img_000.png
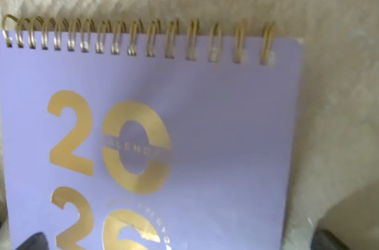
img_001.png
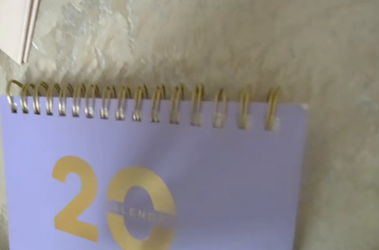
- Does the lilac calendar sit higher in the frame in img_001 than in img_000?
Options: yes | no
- no
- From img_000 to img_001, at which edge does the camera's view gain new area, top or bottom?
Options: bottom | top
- top
